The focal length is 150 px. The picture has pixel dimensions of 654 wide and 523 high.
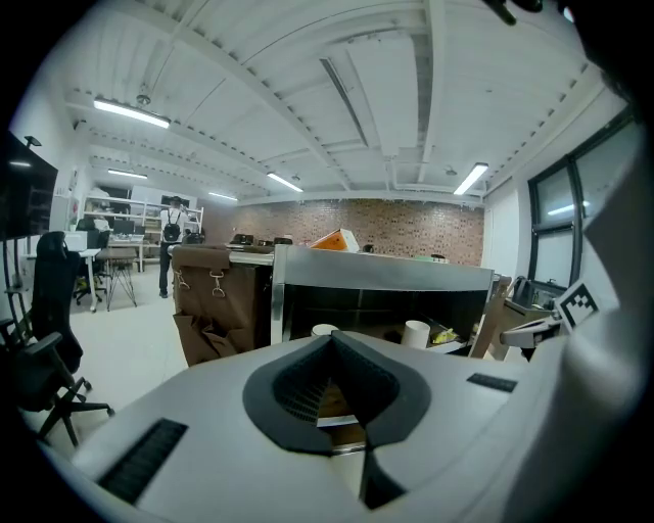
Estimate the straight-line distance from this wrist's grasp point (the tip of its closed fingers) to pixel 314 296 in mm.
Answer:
678

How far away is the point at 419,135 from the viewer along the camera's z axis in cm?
168.0

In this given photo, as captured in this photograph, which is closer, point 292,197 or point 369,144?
point 369,144

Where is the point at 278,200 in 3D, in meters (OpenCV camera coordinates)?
(-1.610, -1.890, 4.599)

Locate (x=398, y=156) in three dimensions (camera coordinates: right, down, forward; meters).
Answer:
(1.190, -1.792, 2.254)

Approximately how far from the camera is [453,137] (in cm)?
150.5

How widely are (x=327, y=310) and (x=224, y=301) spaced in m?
0.543

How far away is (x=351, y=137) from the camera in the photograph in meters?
2.085

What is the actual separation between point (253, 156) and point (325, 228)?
2.468m

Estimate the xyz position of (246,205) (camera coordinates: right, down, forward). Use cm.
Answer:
(-302.9, -200.1, 512.3)

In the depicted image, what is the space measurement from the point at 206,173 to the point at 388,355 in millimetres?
5050

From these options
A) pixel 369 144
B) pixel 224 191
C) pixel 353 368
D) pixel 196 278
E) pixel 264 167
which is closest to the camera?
pixel 353 368

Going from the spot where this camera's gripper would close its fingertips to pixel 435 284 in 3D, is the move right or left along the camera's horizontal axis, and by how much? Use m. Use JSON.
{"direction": "right", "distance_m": 0.279}

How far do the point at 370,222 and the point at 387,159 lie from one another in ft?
5.727

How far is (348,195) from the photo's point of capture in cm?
387.7

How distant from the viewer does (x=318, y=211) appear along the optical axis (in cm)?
423.8

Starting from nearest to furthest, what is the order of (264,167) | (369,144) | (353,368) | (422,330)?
(353,368)
(422,330)
(369,144)
(264,167)

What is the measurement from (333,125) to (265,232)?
3876 mm

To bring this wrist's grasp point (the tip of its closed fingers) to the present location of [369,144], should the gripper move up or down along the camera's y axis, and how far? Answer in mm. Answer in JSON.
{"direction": "up", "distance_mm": 1695}

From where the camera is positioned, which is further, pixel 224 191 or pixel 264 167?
pixel 224 191

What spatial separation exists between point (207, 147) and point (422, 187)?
4.381 meters

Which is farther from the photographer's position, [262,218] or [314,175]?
[262,218]

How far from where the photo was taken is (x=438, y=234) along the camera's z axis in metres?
3.105

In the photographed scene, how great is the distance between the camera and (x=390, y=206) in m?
3.531

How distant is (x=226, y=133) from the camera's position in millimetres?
1915

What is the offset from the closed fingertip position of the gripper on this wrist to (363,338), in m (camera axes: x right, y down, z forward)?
(0.015, 0.000, -0.013)

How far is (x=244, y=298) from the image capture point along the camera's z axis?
308 millimetres
